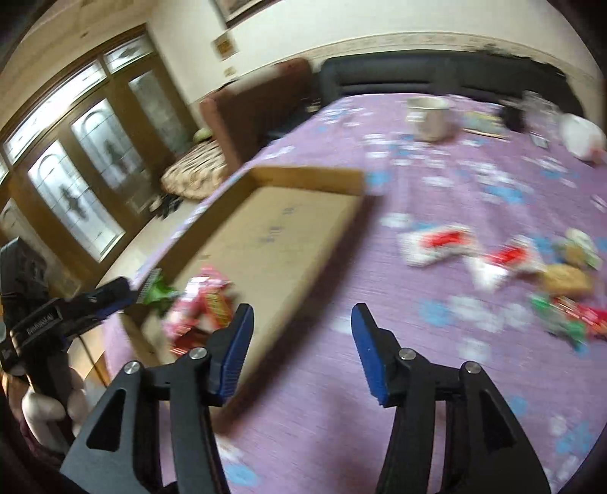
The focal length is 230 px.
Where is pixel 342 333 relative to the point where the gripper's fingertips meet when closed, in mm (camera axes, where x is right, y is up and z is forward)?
(30, -28, 42)

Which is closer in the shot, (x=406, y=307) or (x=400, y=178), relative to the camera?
(x=406, y=307)

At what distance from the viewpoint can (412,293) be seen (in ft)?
0.57

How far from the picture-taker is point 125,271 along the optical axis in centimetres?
197.8

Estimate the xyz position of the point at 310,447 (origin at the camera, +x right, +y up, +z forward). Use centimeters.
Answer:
(0.7, -13.4, 11.7)

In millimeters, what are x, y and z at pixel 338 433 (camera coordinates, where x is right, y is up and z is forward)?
(25, -123, 120)

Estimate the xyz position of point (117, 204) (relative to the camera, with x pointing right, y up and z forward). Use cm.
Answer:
(-224.4, 56.3, 216.9)

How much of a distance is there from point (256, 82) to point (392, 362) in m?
1.55

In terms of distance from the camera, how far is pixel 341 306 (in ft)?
0.62

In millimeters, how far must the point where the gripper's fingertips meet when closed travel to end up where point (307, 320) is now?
63

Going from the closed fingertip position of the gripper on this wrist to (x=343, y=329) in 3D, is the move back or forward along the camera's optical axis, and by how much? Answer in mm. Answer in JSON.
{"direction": "forward", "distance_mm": 45}

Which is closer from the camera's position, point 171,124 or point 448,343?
point 448,343

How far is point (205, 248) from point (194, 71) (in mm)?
3034

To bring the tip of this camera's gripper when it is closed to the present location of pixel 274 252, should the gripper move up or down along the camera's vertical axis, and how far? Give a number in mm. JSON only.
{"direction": "up", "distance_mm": 34}

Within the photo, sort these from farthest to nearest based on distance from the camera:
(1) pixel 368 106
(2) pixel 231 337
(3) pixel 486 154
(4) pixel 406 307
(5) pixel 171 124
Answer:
(5) pixel 171 124 → (1) pixel 368 106 → (3) pixel 486 154 → (4) pixel 406 307 → (2) pixel 231 337

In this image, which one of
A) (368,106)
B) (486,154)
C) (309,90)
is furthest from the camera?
(309,90)

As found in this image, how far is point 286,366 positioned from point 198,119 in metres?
3.47

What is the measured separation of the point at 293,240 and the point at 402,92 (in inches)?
53.44

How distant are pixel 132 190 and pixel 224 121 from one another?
2.05 meters

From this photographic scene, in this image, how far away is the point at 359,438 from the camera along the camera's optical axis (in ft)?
0.37

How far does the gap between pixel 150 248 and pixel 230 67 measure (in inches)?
81.97

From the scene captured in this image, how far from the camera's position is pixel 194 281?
23.1 cm

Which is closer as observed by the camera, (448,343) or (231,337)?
(231,337)

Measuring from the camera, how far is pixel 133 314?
0.785 feet

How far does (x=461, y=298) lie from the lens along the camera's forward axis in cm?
15.3

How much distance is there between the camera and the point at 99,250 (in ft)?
6.81

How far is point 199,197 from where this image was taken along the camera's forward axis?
1.96 m
